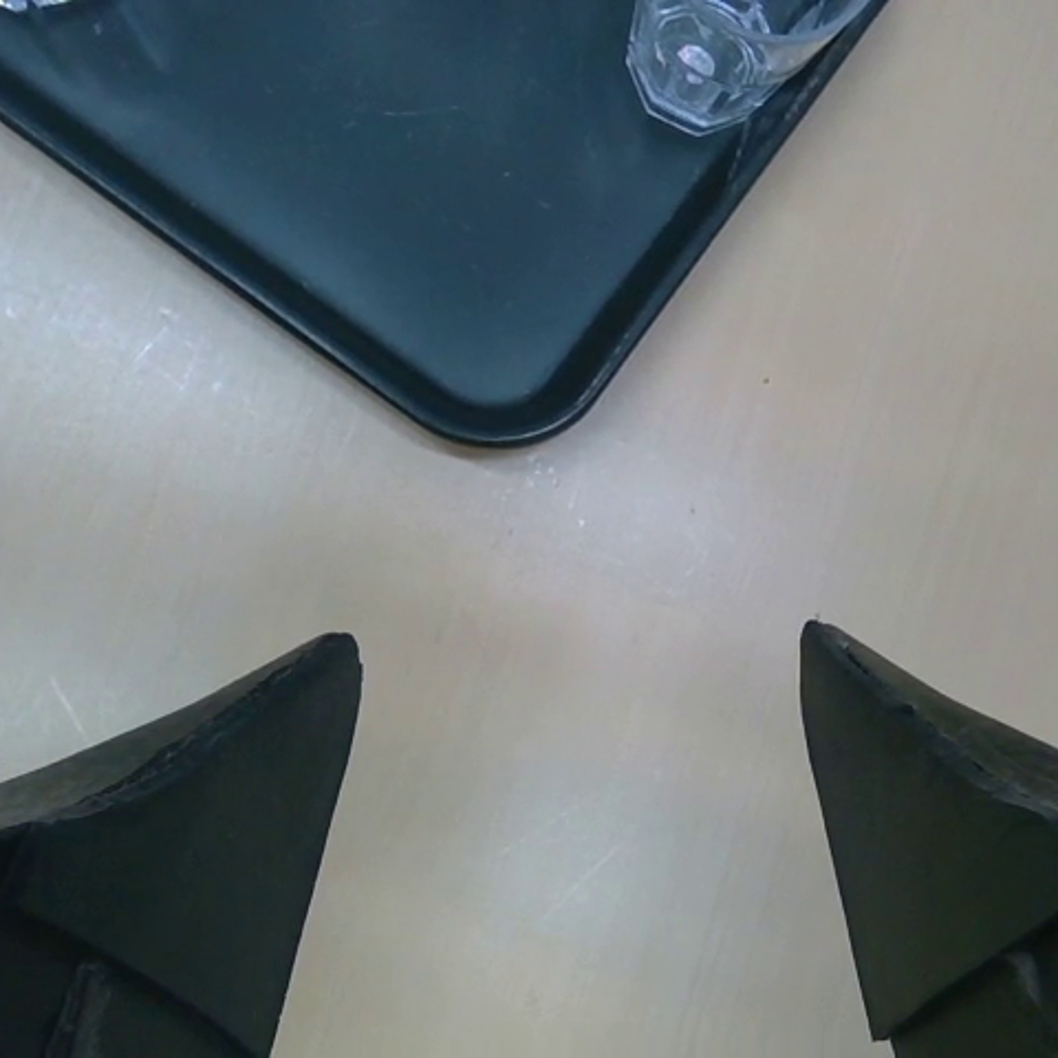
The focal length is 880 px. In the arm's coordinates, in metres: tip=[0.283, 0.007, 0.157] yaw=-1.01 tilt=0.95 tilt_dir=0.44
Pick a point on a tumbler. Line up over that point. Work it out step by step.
Tumbler: at (726, 42)
Where the gripper would land: (522, 622)
Gap right in the image: about 0.068 m
Gap up in the image: about 0.192 m
Image right, in the arm's axes = (cos(yaw), sin(yaw)) = (cos(-1.01), sin(-1.01)) = (0.532, -0.847)
Image up, in the arm's axes = (-sin(yaw), cos(yaw)) = (0.847, 0.532)
Move = gap right * image right + gap up * image up = 0.068 * (0.532, -0.847) + 0.192 * (0.847, 0.532) = (0.199, 0.045) m
New position = tip + move = (0.283, 0.007) + (0.199, 0.045) = (0.482, 0.052) m
Distance to move = sqrt(0.199^2 + 0.045^2) = 0.204 m
Lined up before moving (within 0.02 m)? 0.204 >= 0.02, so no
